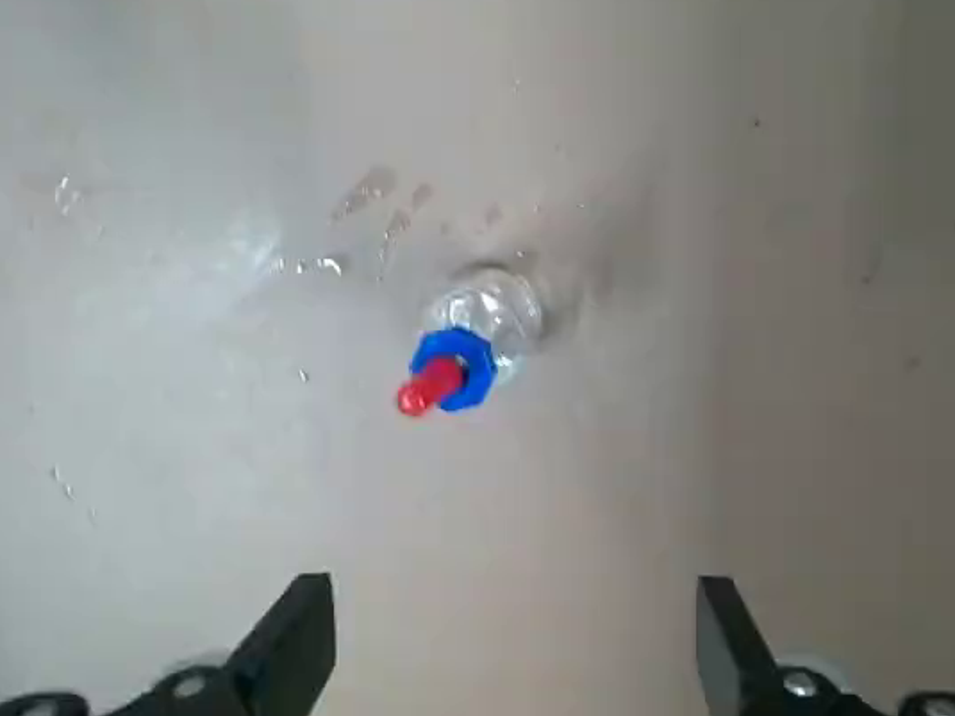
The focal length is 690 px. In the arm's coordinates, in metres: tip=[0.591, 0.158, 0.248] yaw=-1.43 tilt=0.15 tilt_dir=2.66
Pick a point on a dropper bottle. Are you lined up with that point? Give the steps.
Dropper bottle: pixel (463, 347)
Spot straight below the gripper: (580, 345)
Gap right in the picture ≈ -0.042 m
Gap up in the picture ≈ 0.023 m
Picture right, in the arm's axes = (cos(yaw), sin(yaw)) = (cos(-1.43), sin(-1.43)) = (0.140, -0.990)
Picture up, in the arm's axes = (-sin(yaw), cos(yaw)) = (0.990, 0.140)
Move = gap right × picture right + gap up × picture up = -0.042 × (0.140, -0.990) + 0.023 × (0.990, 0.140) = (0.017, 0.045) m
New position = tip + move = (0.591, 0.158) + (0.017, 0.045) = (0.608, 0.203) m
Distance to move = √(0.017² + 0.045²) = 0.048 m
Lined up (within 0.02 m)? 0.048 ≥ 0.02, so no
